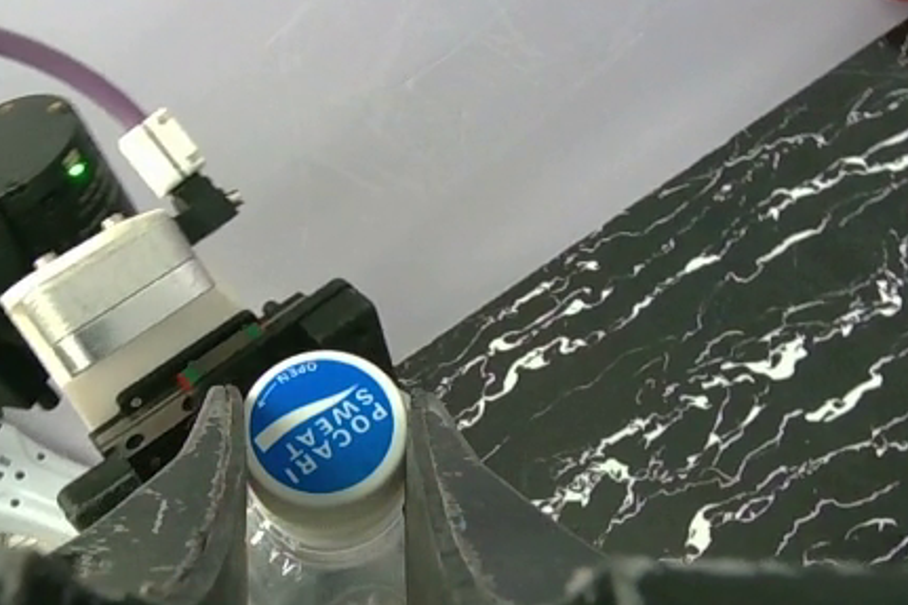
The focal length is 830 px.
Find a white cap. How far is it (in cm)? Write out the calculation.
Pixel: (325, 412)
Edge pixels: (326, 350), (326, 542)
Size in pixels = 542 - 350 = 192 px
Physical size ≈ 3.3 cm
Depth = focal length * physical size / size in pixels = 830 * 3.3 / 192 = 14.3 cm
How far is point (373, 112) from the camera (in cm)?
72.7
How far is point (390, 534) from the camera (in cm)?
15.0
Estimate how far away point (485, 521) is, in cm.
8.7
